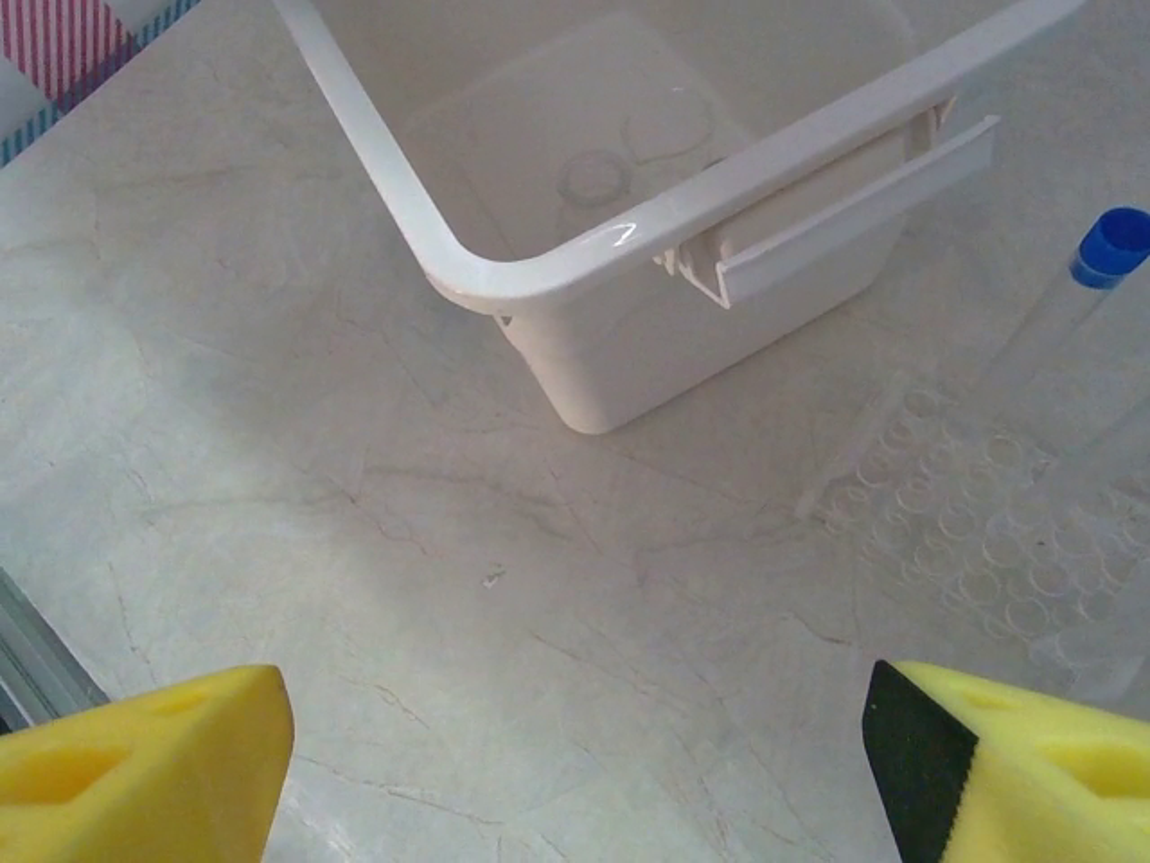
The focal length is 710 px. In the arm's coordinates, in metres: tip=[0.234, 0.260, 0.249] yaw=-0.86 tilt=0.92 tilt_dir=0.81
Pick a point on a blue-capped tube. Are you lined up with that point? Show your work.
Blue-capped tube: at (1084, 288)
Going straight down, the gripper lands at: (646, 753)
Error right in the picture ≈ 0.138 m
Error up in the picture ≈ 0.116 m
Picture right, in the arm's axes = (cos(yaw), sin(yaw)) = (cos(-0.86), sin(-0.86)) = (0.652, -0.758)
Picture up, in the arm's axes = (-sin(yaw), cos(yaw)) = (0.758, 0.652)
Move = error right · picture right + error up · picture up = 0.138 · (0.652, -0.758) + 0.116 · (0.758, 0.652) = (0.178, -0.029) m
Goal = tip + move = (0.234, 0.260) + (0.178, -0.029) = (0.412, 0.231) m
Length of the move = √(0.178² + (-0.029)²) = 0.180 m
Lined up (within 0.02 m)? 0.180 ≥ 0.02, so no
